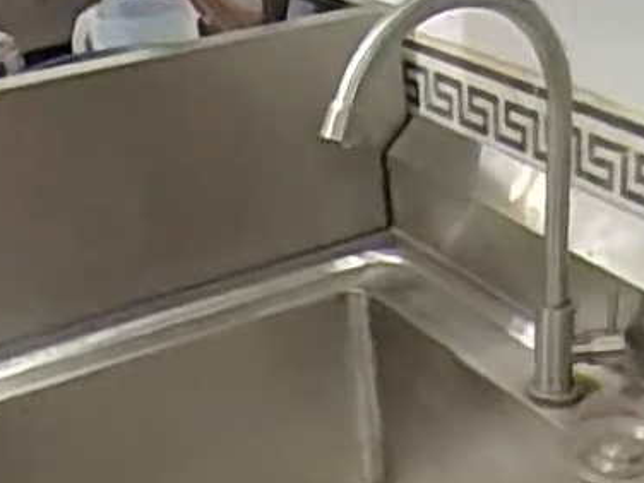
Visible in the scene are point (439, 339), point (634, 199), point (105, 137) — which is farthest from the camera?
point (105, 137)

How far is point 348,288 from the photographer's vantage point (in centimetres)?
107.7

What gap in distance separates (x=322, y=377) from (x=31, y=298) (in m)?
0.288

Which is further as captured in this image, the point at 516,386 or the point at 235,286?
the point at 235,286

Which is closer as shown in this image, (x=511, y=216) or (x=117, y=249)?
(x=511, y=216)

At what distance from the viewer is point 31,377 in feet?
3.240

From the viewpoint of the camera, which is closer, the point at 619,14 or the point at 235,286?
the point at 619,14

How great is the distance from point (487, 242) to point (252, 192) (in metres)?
0.232

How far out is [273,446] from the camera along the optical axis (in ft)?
3.774

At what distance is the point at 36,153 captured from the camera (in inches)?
44.03

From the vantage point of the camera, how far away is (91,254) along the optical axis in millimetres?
1159

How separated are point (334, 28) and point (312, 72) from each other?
0.049 metres

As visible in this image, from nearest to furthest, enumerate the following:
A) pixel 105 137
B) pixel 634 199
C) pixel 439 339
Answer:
pixel 634 199 < pixel 439 339 < pixel 105 137

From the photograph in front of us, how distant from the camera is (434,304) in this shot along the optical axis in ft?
3.431

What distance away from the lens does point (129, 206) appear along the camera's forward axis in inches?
45.35

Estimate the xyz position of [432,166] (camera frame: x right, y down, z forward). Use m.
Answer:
(0.106, -0.071, 1.120)

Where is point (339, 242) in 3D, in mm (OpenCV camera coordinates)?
(18, 1, 1152)

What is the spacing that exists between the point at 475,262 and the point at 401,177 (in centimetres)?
12.6

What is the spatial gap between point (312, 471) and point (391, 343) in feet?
0.582

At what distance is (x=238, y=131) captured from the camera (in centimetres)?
110.9

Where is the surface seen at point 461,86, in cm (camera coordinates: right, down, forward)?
(12.7, -14.1, 106.5)

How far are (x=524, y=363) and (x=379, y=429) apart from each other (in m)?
0.223

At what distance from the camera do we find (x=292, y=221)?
1159 mm
